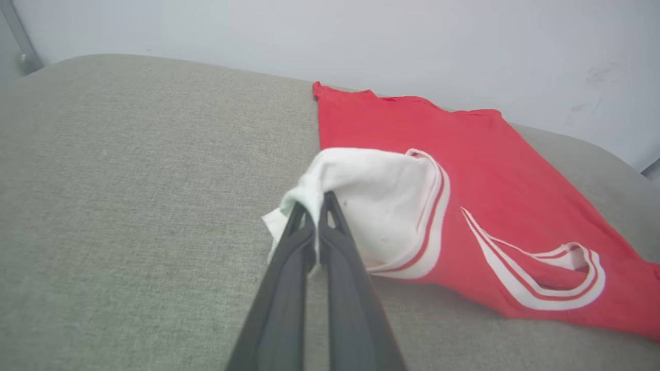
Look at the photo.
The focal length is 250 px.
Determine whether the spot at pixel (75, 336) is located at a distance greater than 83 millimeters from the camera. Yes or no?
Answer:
Yes
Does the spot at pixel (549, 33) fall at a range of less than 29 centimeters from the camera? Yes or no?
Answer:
No
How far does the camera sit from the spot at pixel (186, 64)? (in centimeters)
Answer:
38.7 centimeters
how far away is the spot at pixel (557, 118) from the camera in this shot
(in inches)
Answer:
27.8 inches
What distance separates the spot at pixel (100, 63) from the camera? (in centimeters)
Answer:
34.7 centimeters
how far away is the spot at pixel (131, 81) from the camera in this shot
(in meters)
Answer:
0.312 meters
